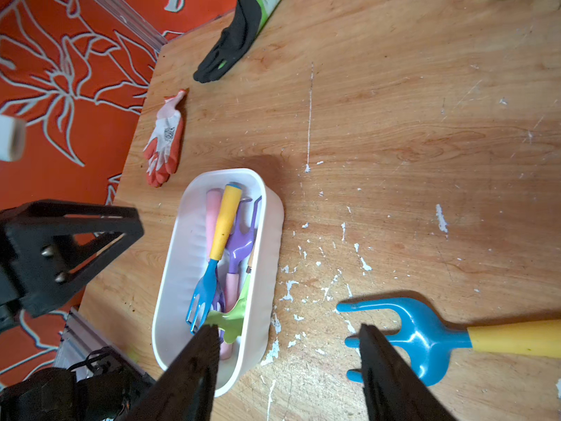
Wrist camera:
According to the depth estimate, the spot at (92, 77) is 61.5 cm from the camera.
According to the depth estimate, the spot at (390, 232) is 25.7 cm from the camera.
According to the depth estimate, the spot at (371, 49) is 32.2 cm from the camera.
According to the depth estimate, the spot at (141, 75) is 70.0 cm from the camera.
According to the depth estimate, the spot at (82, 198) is 63.3 cm from the camera.
